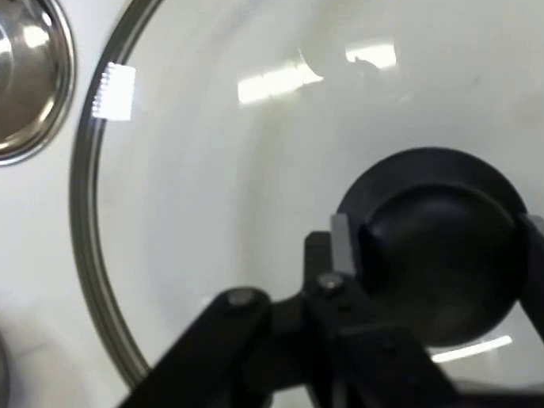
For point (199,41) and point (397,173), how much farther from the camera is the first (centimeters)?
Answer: Along the optical axis, point (199,41) is offset behind point (397,173) by 8.8 centimeters.
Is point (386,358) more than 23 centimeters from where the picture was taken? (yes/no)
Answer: No.
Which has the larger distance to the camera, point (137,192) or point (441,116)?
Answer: From the camera's viewpoint, the farther of point (137,192) and point (441,116) is point (137,192).
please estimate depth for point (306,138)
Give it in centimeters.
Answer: Judging by eye, point (306,138) is 24.2 centimeters from the camera.
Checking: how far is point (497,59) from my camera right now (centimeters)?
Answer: The distance from the camera to point (497,59) is 21.2 centimeters.
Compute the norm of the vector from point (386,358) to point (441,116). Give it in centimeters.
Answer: The distance from point (386,358) to point (441,116) is 14.9 centimeters.
